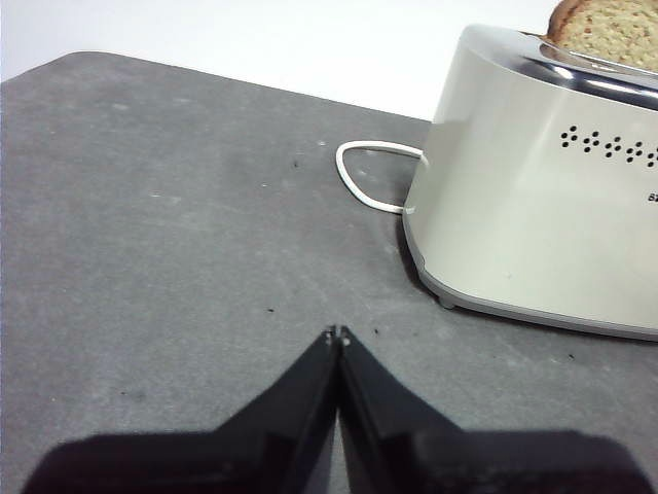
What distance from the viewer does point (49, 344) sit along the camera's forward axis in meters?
0.257

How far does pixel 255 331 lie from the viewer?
0.295 metres

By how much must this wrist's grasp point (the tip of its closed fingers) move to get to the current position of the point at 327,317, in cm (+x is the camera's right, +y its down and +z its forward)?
(-0.6, 2.1, 18.7)

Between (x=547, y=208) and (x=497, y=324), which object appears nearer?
(x=547, y=208)

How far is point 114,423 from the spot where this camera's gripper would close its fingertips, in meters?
0.154

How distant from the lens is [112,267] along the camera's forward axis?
31.8cm

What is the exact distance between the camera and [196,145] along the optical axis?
50.3 centimetres

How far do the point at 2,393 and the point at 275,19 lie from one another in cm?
62.4

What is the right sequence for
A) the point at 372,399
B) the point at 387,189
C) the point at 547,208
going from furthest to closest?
the point at 387,189, the point at 547,208, the point at 372,399

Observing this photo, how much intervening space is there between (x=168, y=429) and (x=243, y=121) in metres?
0.437

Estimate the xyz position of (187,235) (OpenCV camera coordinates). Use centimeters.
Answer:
(-11.7, -1.0, 36.6)

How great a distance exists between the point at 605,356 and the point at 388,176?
0.951 feet

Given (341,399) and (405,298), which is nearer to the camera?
(341,399)

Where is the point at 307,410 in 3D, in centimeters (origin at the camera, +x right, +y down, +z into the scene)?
(-0.5, 3.0, 8.6)

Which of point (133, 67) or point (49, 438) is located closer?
point (49, 438)

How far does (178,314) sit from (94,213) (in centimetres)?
13.3

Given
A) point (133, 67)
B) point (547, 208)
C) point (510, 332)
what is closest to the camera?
point (547, 208)

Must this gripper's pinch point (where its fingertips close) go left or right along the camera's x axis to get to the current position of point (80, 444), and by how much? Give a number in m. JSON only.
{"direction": "left", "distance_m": 0.031}

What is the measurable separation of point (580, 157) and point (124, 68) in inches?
24.65

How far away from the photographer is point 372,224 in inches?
17.33

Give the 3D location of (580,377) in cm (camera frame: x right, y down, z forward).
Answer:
(16.7, 8.9, 32.2)

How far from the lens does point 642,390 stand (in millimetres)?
322

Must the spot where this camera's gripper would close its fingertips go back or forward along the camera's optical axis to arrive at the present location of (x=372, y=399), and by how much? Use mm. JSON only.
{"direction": "back", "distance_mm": 44}

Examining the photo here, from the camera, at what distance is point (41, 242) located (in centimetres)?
32.5

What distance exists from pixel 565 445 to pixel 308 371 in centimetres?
5.7

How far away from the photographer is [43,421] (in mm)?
221

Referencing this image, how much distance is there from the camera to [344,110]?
0.716 meters
